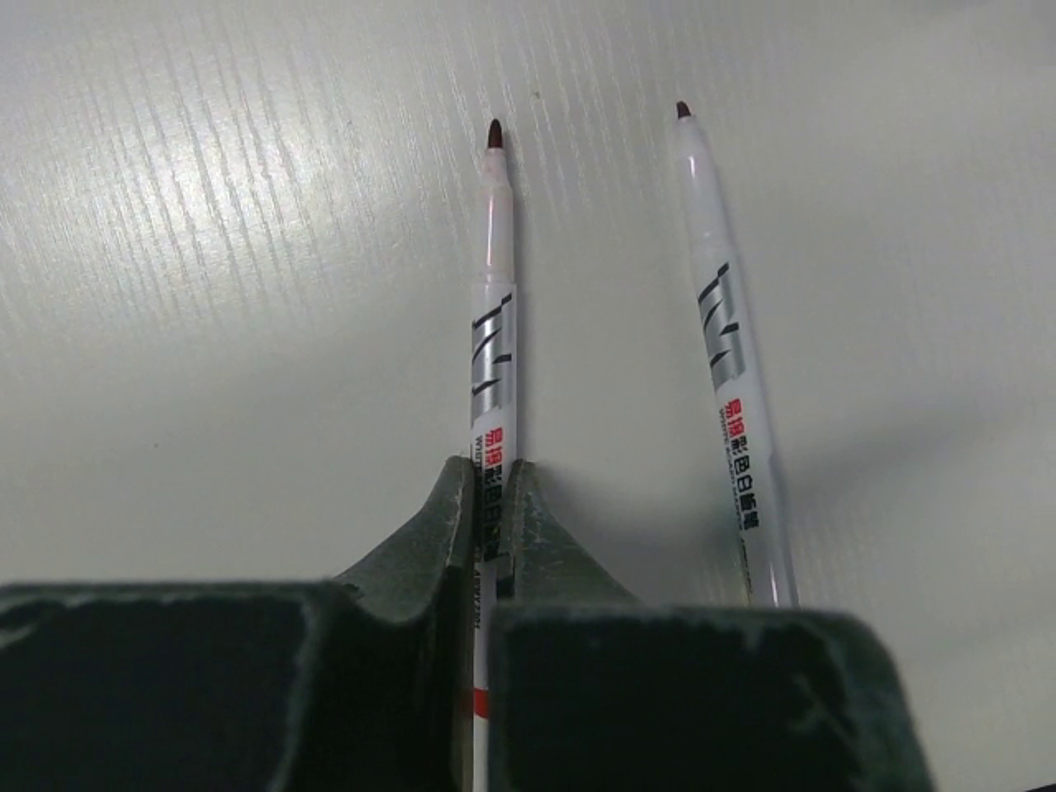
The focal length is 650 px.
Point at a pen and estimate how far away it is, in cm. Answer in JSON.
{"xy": [713, 256], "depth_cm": 14.4}
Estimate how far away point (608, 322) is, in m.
0.15
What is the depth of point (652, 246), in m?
0.14
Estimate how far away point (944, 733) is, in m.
0.16
